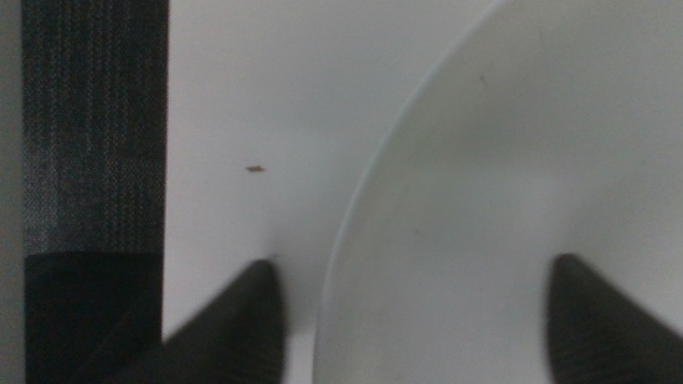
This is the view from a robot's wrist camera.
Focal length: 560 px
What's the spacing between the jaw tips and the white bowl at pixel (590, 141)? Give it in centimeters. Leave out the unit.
5.8
